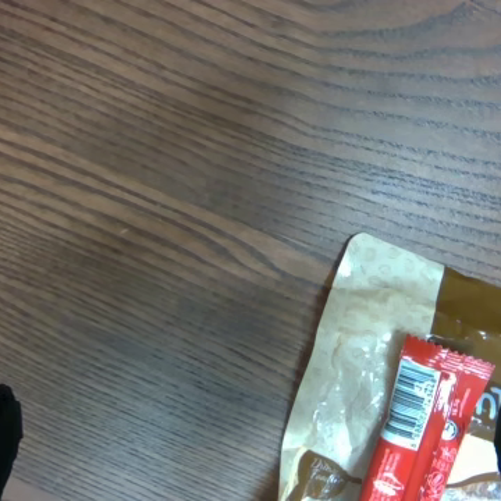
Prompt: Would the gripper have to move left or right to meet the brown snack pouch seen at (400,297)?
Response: right

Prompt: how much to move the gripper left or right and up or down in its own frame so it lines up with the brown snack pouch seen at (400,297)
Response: 2.5 in right / 1.2 in down

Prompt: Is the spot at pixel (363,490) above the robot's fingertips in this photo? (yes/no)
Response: no

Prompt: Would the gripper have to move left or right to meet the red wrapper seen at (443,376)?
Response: right

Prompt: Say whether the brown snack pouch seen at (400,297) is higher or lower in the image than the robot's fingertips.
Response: higher

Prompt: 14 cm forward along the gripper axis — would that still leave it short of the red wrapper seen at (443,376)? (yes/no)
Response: no

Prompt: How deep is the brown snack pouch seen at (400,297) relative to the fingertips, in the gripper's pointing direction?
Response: 3.7 in

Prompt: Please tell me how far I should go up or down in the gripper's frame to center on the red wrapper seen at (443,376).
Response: 1.8 in down

